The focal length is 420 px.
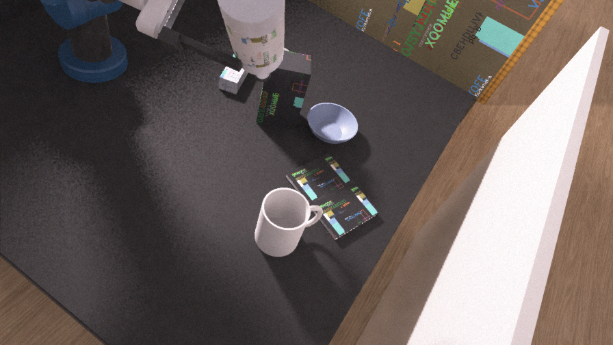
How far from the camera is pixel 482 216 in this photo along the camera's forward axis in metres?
0.879

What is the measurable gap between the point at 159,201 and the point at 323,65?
0.582 m

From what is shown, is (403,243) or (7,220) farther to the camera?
(403,243)

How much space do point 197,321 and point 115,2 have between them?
63.1cm

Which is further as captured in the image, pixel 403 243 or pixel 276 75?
pixel 403 243

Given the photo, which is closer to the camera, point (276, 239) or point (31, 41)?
point (276, 239)

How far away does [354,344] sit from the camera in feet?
4.574

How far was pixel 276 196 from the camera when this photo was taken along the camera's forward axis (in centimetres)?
74.5

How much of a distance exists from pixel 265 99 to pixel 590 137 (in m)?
2.256

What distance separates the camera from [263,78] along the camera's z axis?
2.424 ft

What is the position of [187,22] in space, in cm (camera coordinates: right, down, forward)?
(-31.4, -39.5, 110.8)

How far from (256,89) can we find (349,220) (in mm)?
404

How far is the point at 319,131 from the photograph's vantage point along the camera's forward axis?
0.972 metres

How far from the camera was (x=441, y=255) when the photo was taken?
101.6 centimetres

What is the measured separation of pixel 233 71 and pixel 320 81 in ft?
0.755

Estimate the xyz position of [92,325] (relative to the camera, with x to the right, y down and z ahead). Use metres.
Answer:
(-0.323, 0.230, 0.633)

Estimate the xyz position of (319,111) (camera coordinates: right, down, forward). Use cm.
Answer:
(3.0, -14.4, 98.6)

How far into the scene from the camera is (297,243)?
30.77 inches

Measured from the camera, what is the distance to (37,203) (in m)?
0.727

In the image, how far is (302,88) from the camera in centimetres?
86.6

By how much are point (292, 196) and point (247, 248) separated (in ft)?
0.418

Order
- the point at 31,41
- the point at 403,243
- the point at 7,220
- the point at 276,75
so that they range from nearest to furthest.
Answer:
the point at 7,220 < the point at 276,75 < the point at 31,41 < the point at 403,243

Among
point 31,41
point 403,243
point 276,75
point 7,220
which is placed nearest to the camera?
point 7,220
